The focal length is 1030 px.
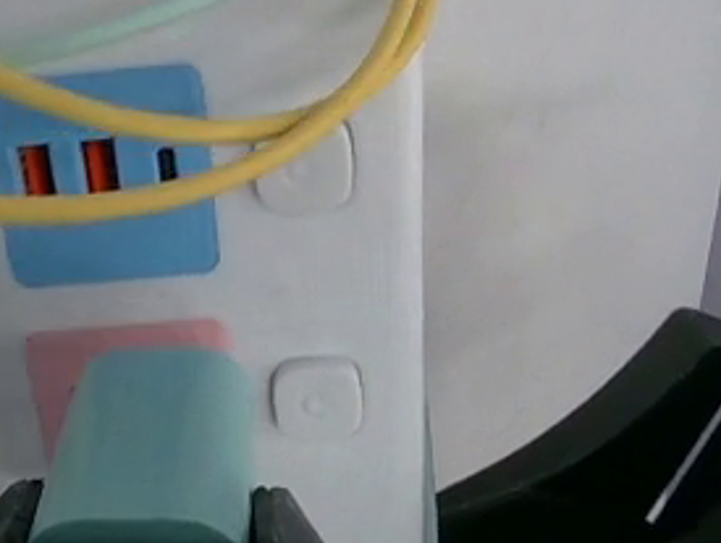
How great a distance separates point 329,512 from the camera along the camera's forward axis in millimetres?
179

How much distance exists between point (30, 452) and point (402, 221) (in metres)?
0.07

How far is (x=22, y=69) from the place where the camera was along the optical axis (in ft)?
0.47

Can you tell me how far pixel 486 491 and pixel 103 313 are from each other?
0.10 m

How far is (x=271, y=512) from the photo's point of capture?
0.12 m

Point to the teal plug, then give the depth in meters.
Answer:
(142,478), 0.120 meters

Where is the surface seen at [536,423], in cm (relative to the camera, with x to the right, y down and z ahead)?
(7.2, 6.4, 43.7)

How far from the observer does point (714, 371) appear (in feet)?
0.71

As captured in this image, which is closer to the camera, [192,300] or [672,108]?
[192,300]

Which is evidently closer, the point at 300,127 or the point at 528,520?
the point at 300,127

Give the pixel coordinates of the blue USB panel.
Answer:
(100, 177)

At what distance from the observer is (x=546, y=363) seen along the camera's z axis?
0.43 meters

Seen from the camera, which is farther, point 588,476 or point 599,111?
point 599,111

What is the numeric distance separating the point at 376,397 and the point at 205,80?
5.9 centimetres

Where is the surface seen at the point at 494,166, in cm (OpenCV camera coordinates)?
(4.4, -3.5, 35.6)

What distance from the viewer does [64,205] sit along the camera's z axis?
133 mm

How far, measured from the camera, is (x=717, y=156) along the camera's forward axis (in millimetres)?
574

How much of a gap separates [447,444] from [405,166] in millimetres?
228

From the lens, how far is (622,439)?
22.1cm
